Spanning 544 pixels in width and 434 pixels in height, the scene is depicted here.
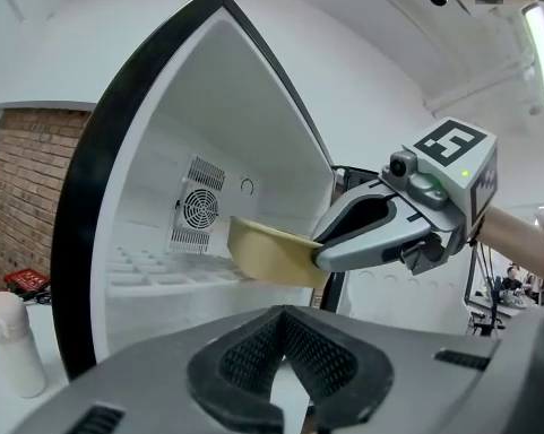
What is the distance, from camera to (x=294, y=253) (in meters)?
0.143

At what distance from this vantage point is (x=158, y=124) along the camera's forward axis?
23.6 cm

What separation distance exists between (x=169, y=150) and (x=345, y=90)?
1.083 meters

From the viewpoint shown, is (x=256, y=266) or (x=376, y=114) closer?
(x=256, y=266)

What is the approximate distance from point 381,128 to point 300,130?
1.018 meters

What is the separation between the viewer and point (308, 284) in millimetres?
156

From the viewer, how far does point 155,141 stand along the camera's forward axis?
9.44 inches

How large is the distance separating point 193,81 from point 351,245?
25.9 cm

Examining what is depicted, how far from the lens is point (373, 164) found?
86.9cm

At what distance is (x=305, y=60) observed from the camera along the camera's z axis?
0.782 meters

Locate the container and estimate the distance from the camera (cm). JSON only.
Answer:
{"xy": [262, 253], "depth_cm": 14.0}

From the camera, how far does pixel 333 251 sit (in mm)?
137

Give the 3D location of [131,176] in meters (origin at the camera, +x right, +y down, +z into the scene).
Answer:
(-0.216, -0.061, 0.218)

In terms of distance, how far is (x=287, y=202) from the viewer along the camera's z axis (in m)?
0.437

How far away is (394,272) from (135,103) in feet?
1.560

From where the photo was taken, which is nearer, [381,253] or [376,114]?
[381,253]

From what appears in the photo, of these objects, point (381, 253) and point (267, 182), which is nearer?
point (381, 253)

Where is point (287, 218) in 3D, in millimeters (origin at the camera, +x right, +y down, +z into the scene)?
(40, 4, 428)
